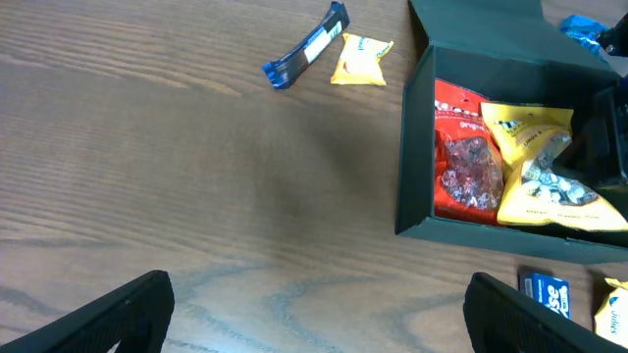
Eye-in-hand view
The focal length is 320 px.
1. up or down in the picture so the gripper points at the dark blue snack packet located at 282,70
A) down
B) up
B
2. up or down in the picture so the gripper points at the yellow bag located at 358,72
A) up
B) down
A
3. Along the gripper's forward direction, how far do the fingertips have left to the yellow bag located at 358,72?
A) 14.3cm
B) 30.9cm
B
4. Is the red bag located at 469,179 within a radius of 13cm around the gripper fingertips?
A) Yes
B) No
B
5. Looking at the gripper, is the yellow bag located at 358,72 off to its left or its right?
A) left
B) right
B
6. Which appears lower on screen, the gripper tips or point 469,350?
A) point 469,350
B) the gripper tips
A
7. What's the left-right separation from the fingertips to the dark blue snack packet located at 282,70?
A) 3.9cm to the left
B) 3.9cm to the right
A
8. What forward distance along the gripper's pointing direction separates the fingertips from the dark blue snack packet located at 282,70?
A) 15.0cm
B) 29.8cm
B
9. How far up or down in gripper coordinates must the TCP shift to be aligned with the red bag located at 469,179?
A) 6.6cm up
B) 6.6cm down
B
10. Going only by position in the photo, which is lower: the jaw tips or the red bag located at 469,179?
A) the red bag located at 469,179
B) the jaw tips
B
